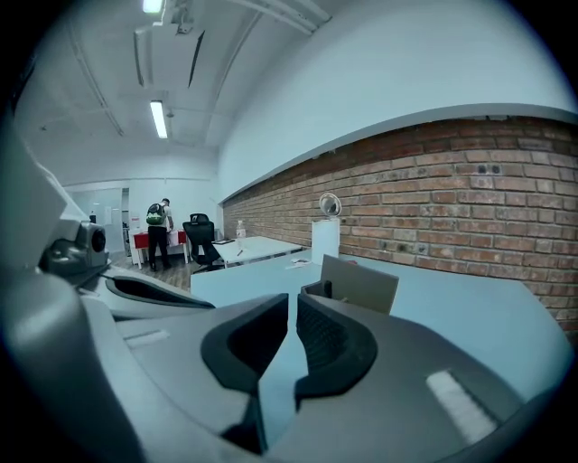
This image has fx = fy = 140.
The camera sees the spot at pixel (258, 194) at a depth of 164.4 centimetres.
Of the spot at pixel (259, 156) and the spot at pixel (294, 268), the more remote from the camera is the spot at pixel (259, 156).
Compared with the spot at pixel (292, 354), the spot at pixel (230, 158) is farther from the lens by 202.3 centimetres.
